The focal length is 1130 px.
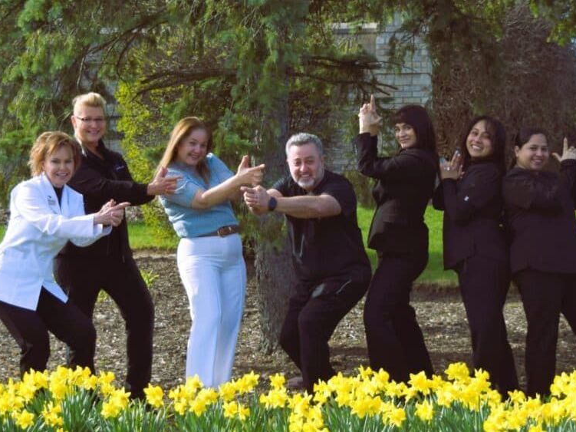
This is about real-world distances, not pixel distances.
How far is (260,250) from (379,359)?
2290mm

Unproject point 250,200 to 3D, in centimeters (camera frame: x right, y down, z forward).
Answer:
(-19, -8, 569)

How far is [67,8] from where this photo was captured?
6.94m

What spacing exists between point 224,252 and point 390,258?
911 millimetres

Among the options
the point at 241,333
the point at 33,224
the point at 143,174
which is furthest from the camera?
the point at 143,174

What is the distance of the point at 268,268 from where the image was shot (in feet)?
27.5

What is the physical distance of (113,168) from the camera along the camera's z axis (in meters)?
6.32

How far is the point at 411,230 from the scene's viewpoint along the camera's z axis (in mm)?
6178

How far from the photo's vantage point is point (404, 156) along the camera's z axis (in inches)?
242

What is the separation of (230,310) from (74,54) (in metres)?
2.02

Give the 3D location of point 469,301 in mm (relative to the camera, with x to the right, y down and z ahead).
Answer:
(978, 460, 6113)

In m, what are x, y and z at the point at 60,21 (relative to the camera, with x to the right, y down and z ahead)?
(-1.43, -1.22, 7.16)

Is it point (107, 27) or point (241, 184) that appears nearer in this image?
point (241, 184)

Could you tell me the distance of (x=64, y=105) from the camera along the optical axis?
7502 millimetres

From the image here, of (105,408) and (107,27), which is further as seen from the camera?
(107,27)

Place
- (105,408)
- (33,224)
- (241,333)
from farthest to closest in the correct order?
(241,333)
(33,224)
(105,408)

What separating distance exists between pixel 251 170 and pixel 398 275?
40.7 inches

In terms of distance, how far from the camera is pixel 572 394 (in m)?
3.93

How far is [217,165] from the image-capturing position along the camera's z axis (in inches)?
249

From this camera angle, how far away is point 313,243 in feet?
19.8

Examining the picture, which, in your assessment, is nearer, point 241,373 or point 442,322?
point 241,373

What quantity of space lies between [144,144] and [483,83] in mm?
4887

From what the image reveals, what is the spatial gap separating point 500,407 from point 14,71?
425cm
